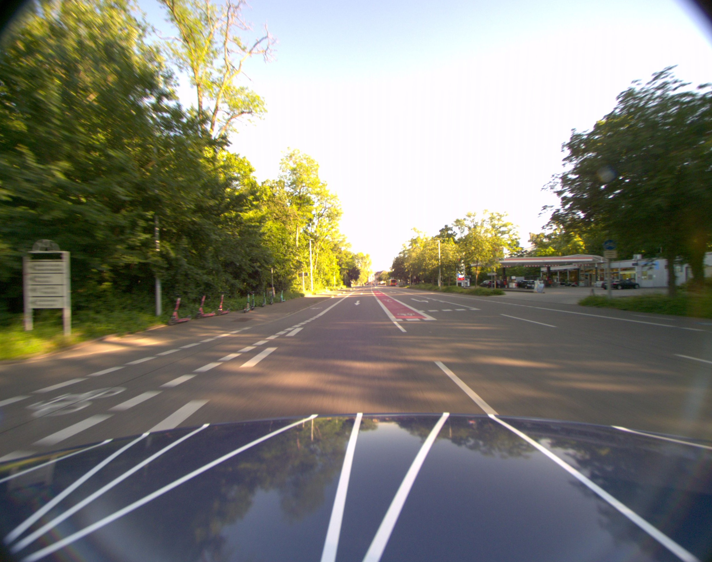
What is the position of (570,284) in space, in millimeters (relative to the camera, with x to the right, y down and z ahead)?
(41696, 660, 48870)

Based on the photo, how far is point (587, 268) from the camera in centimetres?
4587

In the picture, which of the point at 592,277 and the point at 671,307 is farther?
the point at 592,277

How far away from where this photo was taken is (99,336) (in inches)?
310

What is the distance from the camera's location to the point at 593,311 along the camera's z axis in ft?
40.7

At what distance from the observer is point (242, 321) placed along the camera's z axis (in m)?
12.0

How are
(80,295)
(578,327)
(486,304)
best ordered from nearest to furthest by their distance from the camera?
(578,327), (80,295), (486,304)

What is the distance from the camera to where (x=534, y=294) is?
81.9 feet

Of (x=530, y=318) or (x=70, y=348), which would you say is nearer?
(x=70, y=348)

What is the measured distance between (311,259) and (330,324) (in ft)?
119

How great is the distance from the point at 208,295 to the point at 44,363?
28.4ft

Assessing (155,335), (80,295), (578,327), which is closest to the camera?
(578,327)

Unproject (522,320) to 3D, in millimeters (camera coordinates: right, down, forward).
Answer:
(6592, 1554, 10006)

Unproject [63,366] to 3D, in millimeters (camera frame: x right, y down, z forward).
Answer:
(-6704, 1965, 5942)

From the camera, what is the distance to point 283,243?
2511cm

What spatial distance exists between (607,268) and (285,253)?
51.9 metres

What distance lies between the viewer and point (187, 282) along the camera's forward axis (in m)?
12.6

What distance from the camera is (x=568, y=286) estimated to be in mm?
42269

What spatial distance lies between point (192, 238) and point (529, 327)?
14.2 m

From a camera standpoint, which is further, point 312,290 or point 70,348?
point 312,290

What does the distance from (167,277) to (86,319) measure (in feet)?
8.76

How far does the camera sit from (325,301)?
2629 centimetres

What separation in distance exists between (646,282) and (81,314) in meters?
58.0
